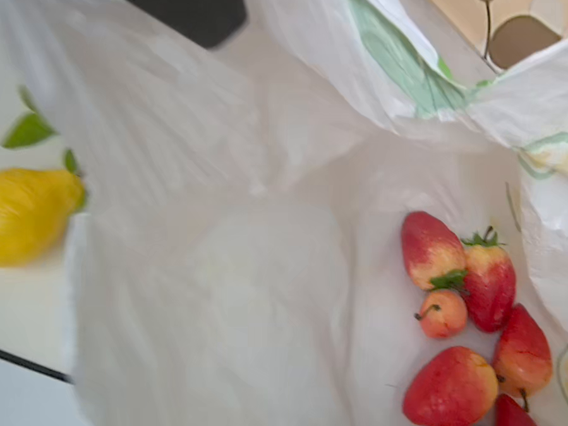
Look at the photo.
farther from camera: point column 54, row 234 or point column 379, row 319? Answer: point column 379, row 319
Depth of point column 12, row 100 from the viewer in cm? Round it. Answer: 37 centimeters
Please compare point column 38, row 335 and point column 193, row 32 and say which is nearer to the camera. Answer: point column 193, row 32
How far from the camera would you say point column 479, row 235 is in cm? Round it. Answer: 41 centimeters
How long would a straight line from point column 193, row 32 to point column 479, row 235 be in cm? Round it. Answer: 37 centimeters
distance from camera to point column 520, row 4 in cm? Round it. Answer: 49 centimeters
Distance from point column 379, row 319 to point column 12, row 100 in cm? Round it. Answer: 31 centimeters
